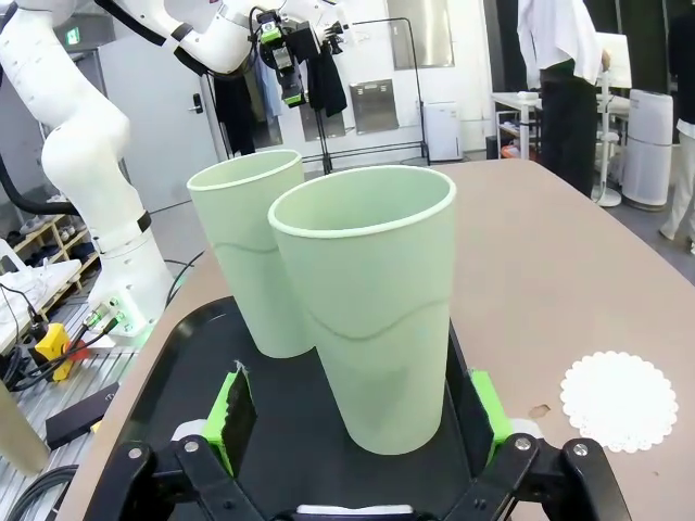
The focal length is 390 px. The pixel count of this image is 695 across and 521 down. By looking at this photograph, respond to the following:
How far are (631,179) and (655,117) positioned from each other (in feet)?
1.676

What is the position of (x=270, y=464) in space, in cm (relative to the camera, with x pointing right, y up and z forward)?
(-5.3, -12.6, 23.3)

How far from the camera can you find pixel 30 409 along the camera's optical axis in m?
0.489

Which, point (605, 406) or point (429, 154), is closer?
point (605, 406)

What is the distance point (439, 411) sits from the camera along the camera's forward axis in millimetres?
228

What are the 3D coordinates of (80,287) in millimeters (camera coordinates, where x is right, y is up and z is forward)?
(-2048, -117, 2483)

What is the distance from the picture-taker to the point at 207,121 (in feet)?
11.674

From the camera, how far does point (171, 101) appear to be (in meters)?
3.442

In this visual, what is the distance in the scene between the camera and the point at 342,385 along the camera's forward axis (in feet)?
0.673

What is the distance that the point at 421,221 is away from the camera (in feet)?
0.476

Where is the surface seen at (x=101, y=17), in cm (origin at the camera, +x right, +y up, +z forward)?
(-278.9, 282.0, 307.7)

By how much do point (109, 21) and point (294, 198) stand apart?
4.812m

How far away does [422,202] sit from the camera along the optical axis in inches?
7.94

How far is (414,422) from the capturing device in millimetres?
213

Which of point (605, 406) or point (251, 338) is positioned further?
point (251, 338)

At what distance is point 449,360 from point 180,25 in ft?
2.283

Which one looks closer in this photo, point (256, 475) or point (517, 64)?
point (256, 475)

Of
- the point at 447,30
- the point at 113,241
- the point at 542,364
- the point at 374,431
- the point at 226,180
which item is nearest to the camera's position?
the point at 374,431

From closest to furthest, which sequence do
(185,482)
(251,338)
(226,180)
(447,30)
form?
(185,482) → (226,180) → (251,338) → (447,30)

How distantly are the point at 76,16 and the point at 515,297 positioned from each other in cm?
507.2

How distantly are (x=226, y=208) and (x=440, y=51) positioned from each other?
3.833 m

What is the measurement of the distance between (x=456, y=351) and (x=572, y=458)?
8.11 inches

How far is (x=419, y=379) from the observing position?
0.640ft
